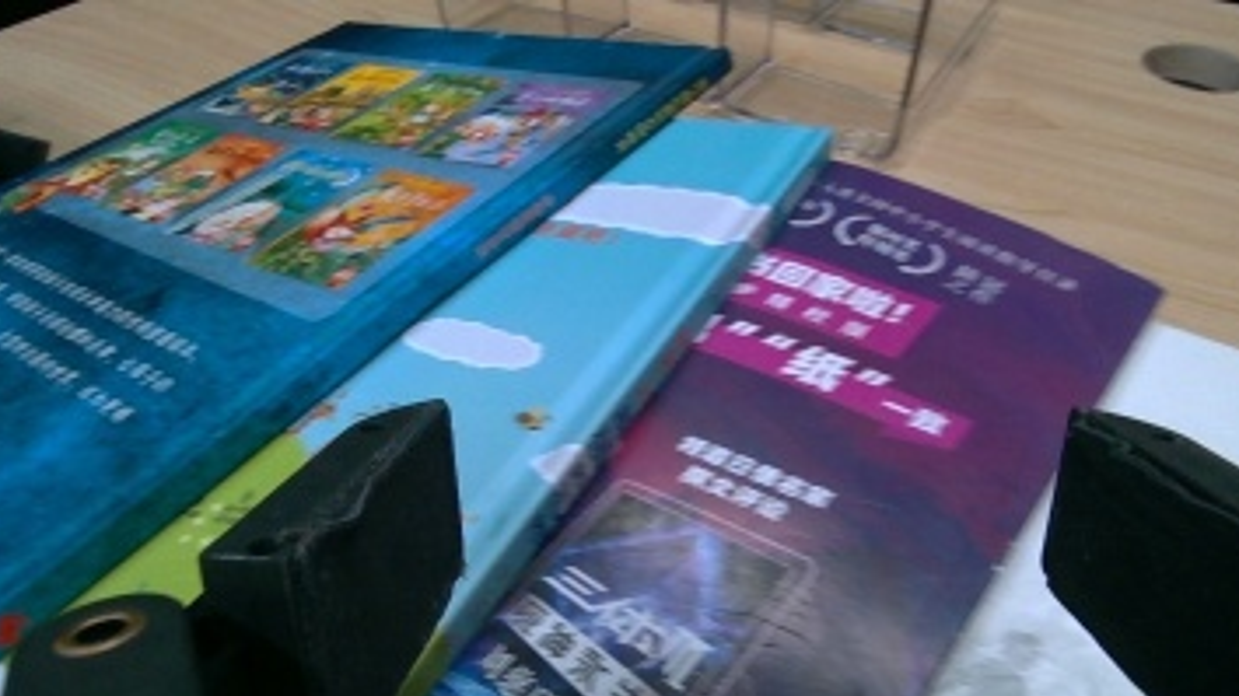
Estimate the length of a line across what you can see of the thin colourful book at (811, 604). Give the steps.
Physical size ~ 7.1 cm
Edge pixels: (610, 463), (930, 688)
Size in the image = sqrt((930 - 610)**2 + (688 - 463)**2) = 391 px
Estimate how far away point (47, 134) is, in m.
0.331
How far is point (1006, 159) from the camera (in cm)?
30.7
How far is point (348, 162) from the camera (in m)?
0.232
